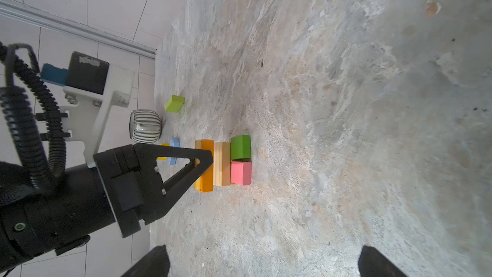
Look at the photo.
Q: Seen from the wrist camera, if the gripper carried a box over to the wood block tower, which way would the gripper move, left or right?
(A) right
(B) left
A: (B) left
Q: If the gripper's lateral error is its position minus the wood block tower's, with leftward positive in the camera view, is that error negative or positive?
(A) positive
(B) negative
A: (B) negative
